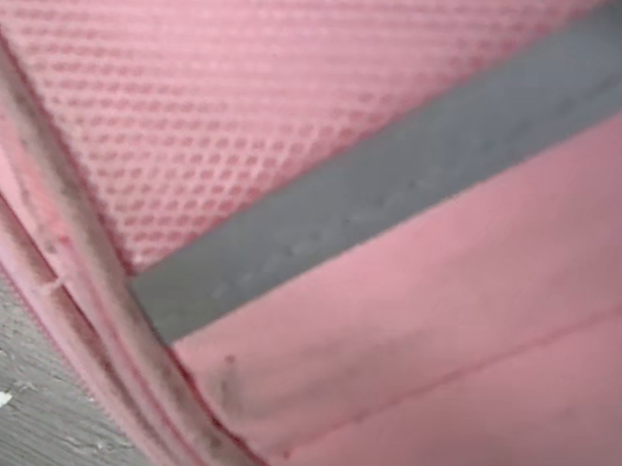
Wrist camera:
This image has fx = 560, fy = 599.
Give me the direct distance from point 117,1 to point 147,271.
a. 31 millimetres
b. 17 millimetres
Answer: a
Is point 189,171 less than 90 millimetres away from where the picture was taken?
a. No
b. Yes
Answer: b
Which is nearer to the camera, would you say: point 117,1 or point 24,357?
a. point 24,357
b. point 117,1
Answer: b
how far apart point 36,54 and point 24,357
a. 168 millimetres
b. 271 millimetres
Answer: a
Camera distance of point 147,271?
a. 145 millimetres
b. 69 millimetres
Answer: b
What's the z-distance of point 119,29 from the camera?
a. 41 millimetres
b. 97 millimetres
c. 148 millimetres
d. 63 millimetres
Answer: d
